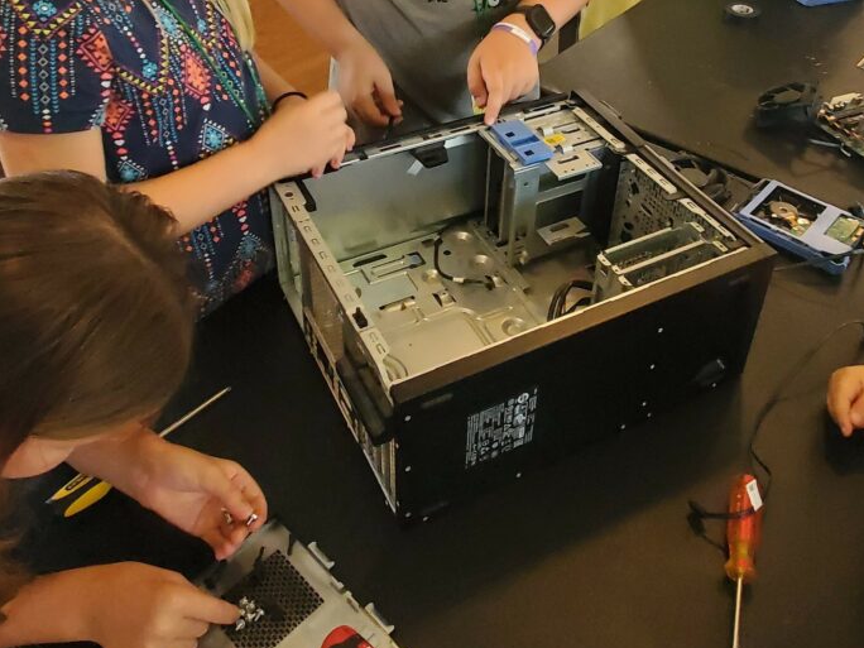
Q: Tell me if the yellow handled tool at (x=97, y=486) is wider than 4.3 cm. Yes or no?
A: no
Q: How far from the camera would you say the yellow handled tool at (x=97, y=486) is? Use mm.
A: Depth: 934 mm.
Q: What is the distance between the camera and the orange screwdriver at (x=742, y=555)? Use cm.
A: That's 90.0 cm.
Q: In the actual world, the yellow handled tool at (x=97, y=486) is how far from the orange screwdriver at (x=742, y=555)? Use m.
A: Straight line: 0.531 m.
